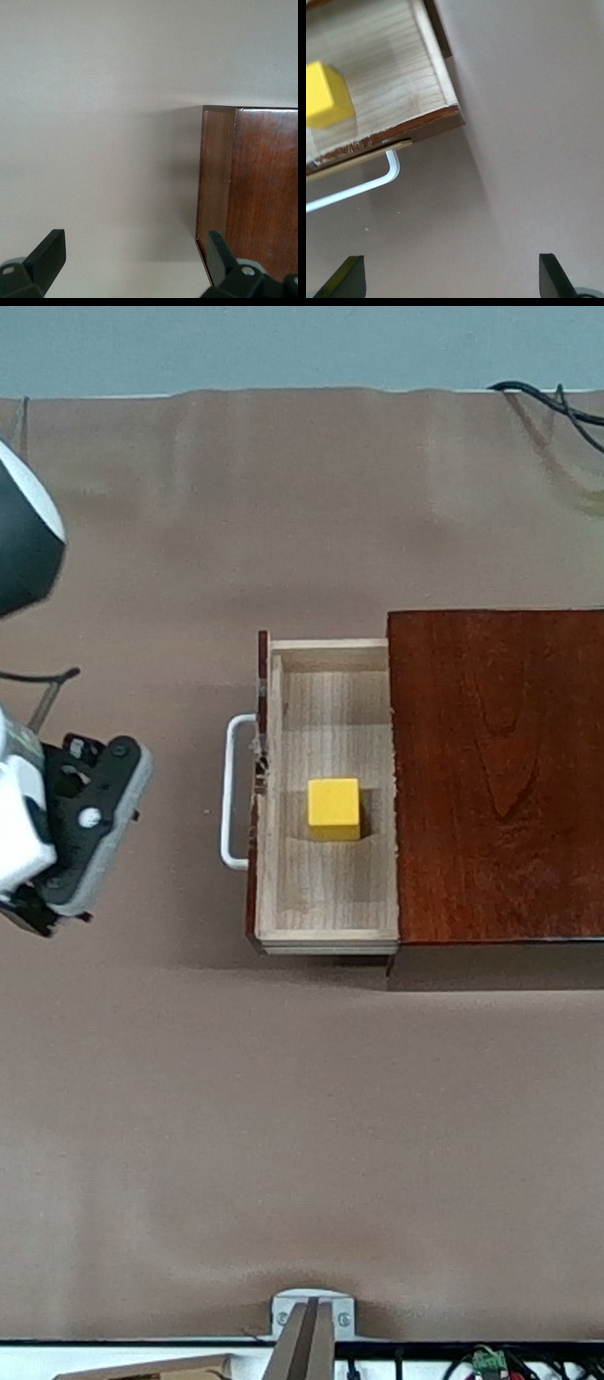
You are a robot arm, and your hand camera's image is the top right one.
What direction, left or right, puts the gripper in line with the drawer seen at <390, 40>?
Left
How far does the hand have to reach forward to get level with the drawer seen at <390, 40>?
About 19.8 centimetres
